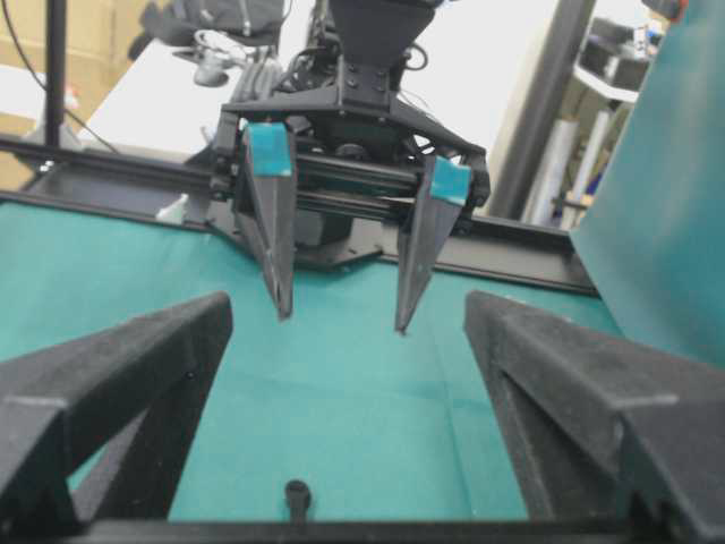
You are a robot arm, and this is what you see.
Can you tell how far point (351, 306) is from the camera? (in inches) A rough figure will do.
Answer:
About 29 inches.
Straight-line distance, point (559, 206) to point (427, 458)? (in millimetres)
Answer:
I'd say 2606 millimetres.
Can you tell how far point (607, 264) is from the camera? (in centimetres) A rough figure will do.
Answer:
About 88 centimetres.
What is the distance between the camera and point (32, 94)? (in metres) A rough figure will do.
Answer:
The camera is 2.70 metres from point (32, 94).
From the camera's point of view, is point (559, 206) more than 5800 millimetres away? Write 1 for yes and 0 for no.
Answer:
0
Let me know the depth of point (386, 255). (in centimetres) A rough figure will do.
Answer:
I'd say 85 centimetres.
